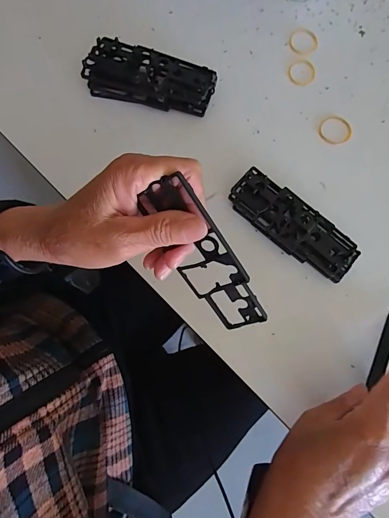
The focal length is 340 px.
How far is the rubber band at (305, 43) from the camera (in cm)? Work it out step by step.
Endpoints: (288, 42), (318, 42)
Real size ≈ 3.2 cm
Size in the image = 318 - 288 = 30 px
Distance = focal length * real size / size in the image = 340 * 3.2 / 30 = 36.3 cm
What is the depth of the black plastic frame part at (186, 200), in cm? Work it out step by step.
Endpoints: (154, 181), (246, 325)
Real size ≈ 11.5 cm
Size in the image = sqrt((246 - 154)^2 + (325 - 181)^2) = 171 px
Distance = focal length * real size / size in the image = 340 * 11.5 / 171 = 22.9 cm
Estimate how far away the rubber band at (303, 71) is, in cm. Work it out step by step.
Endpoints: (287, 73), (315, 73)
Real size ≈ 3.0 cm
Size in the image = 315 - 287 = 28 px
Distance = focal length * real size / size in the image = 340 * 3.0 / 28 = 36.4 cm
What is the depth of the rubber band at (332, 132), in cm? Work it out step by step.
Endpoints: (317, 130), (351, 130)
Real size ≈ 3.5 cm
Size in the image = 351 - 317 = 34 px
Distance = focal length * real size / size in the image = 340 * 3.5 / 34 = 35.0 cm
